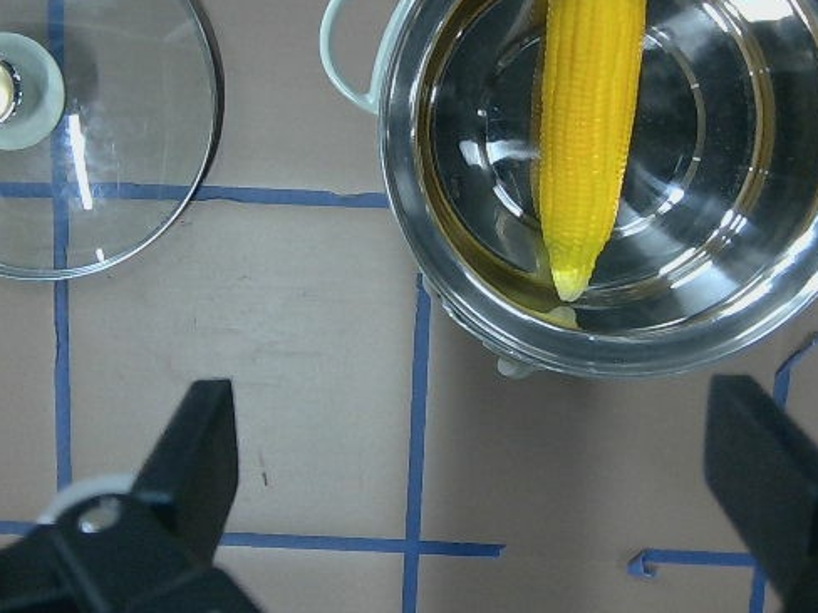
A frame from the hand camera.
Operator: To aim at the lid near (42, 81), where should the TCP go, across and up or down? [cm]
Robot: You'd go 23.7 centimetres left and 4.9 centimetres up.
Operator: How far forward, along the gripper's axis, is the corn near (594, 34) from the tips of the jaws? [cm]
Robot: Approximately 26.0 centimetres.
Operator: How far away along the pointing direction is the lid near (42, 81) from the gripper fingertips? [cm]
Robot: 31.4 centimetres along the approach axis.
